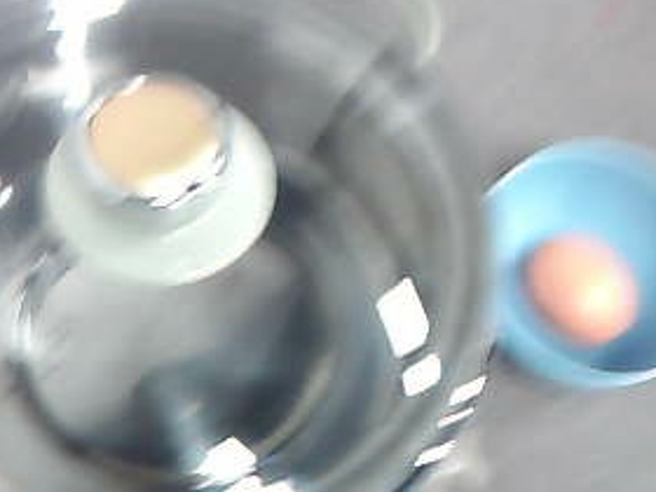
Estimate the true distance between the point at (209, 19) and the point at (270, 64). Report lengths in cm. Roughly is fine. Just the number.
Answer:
3
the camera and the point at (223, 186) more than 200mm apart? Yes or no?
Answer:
Yes
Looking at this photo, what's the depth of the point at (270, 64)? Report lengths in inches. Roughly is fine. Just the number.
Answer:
18
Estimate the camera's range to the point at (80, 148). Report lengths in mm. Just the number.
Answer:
340
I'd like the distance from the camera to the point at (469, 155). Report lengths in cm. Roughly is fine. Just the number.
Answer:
41
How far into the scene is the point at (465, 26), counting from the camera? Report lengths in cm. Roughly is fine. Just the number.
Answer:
61
